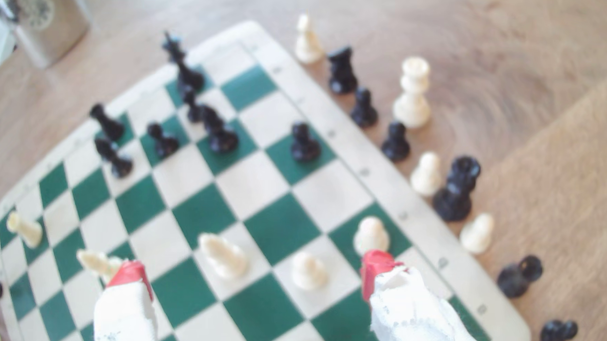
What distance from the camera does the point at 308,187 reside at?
25.9cm

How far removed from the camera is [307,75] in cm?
30.2

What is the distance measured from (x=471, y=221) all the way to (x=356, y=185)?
0.241 feet

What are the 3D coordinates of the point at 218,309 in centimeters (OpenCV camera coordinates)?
(-5.0, 8.1, 23.0)

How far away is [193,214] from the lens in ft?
0.858

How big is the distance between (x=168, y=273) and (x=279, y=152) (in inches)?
4.18

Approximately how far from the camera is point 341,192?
25.4 cm

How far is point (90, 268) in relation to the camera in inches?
8.48

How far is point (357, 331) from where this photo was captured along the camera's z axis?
0.700ft

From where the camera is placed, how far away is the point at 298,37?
0.322 meters

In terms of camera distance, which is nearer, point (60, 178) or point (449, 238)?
point (449, 238)

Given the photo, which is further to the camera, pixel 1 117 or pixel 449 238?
pixel 1 117

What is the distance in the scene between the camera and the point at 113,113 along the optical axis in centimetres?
31.6

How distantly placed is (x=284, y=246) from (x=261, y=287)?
28mm

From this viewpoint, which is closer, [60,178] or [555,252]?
[555,252]

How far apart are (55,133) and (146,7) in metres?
0.166

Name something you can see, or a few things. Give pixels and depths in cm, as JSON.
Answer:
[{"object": "pawn", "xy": [370, 234], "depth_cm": 21.2}]

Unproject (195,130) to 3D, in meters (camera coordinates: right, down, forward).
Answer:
(-0.078, -0.029, 0.293)
